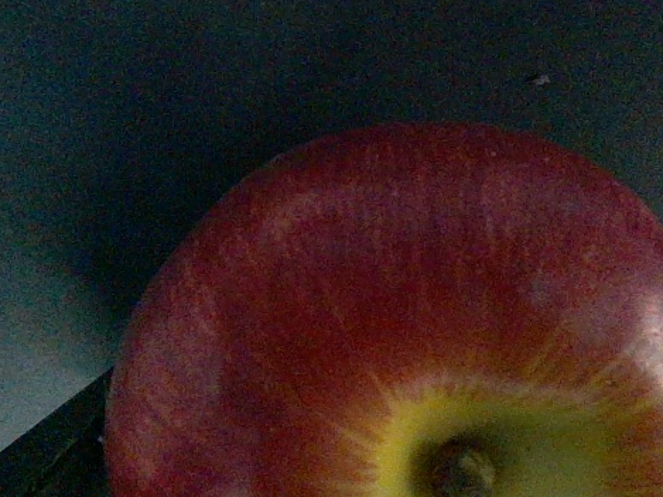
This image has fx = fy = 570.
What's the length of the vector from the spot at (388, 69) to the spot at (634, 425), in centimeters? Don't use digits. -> eight centimetres
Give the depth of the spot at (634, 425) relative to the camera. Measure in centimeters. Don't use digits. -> six centimetres
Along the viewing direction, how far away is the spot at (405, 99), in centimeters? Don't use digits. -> eleven centimetres
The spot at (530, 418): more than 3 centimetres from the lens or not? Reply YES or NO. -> YES
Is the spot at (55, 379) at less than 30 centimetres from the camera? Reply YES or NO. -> YES
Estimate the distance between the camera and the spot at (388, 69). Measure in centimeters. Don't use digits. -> eleven centimetres
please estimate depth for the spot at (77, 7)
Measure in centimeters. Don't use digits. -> ten centimetres
